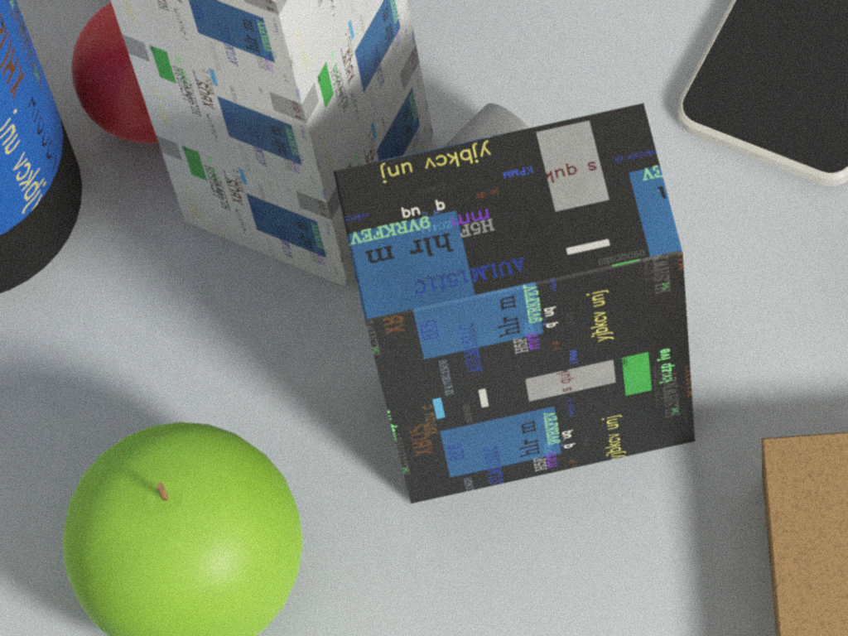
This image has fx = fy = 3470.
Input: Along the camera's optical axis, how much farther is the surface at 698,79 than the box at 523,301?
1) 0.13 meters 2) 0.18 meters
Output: 2
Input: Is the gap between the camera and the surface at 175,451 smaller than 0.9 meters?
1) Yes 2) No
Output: 2
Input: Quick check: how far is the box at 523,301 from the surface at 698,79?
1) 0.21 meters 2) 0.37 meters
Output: 1
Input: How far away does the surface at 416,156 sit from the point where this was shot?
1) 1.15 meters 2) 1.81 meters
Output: 1
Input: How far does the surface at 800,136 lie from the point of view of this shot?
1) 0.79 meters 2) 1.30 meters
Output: 2
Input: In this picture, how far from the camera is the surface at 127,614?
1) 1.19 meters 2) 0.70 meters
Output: 1
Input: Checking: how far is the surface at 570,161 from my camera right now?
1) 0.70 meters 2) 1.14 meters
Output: 2
